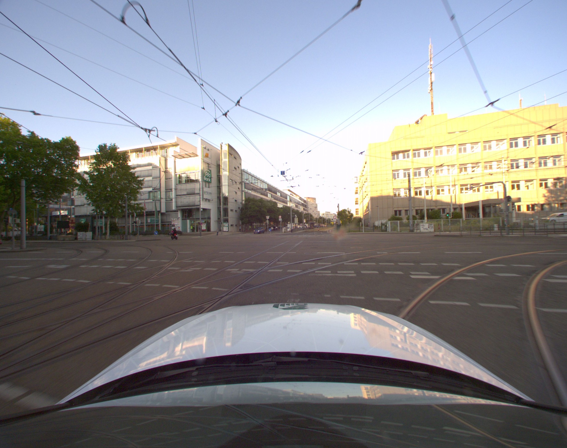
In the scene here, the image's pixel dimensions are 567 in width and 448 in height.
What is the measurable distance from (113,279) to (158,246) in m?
15.7

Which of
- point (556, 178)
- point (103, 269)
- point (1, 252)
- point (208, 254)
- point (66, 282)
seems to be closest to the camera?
point (66, 282)

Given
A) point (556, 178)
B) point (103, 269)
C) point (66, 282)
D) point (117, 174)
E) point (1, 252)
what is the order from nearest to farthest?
point (66, 282)
point (103, 269)
point (1, 252)
point (117, 174)
point (556, 178)

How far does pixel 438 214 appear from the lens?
4648 cm

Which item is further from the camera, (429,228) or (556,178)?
(556,178)

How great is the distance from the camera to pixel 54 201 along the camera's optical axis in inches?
1826

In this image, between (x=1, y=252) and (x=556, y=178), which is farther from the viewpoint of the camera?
(x=556, y=178)

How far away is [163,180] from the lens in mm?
61719

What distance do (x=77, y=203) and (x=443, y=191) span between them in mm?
108272

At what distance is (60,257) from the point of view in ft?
43.1

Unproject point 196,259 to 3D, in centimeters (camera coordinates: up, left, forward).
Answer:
(-188, 469, 1098)

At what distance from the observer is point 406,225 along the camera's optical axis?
39.9 m

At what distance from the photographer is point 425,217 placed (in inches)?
1832

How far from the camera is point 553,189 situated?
44.4 meters

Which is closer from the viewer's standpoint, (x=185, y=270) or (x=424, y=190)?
(x=185, y=270)

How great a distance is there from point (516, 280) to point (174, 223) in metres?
55.6

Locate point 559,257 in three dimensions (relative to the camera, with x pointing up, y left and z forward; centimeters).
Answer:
(-142, -1134, 883)

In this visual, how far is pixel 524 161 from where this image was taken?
150ft

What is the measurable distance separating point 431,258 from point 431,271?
2988 mm

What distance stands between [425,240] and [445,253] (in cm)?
1087

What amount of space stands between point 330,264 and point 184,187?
193ft

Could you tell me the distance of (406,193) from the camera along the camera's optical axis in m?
56.0

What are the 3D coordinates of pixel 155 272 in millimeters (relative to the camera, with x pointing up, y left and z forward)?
(-1832, 4918, 7885)
